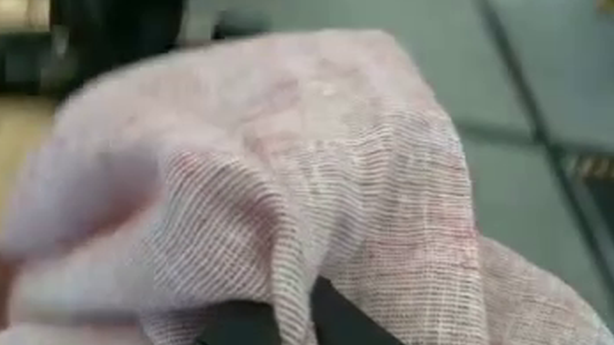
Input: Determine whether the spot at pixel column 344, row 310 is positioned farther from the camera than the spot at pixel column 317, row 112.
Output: no
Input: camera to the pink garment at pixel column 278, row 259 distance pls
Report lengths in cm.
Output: approx. 9.3 centimeters
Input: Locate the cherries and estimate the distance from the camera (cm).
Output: I can't find the cherries in this picture.
